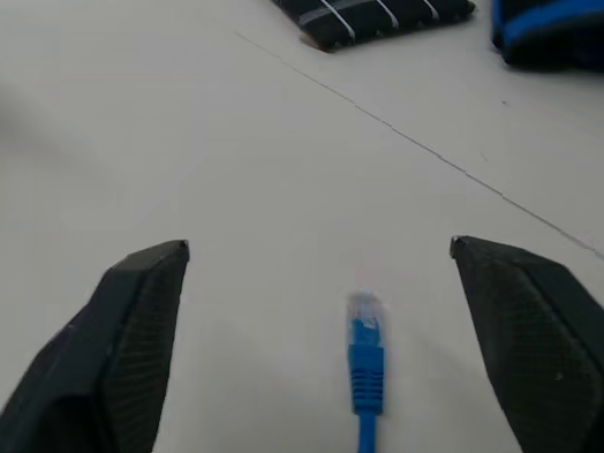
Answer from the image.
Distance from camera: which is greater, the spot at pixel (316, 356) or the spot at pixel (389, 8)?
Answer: spot at pixel (389, 8)
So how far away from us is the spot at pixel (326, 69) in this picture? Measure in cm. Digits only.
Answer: 28.4
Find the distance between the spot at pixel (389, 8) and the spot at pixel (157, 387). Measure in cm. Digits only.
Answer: 31.8
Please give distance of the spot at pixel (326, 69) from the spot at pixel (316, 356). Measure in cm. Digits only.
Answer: 19.4
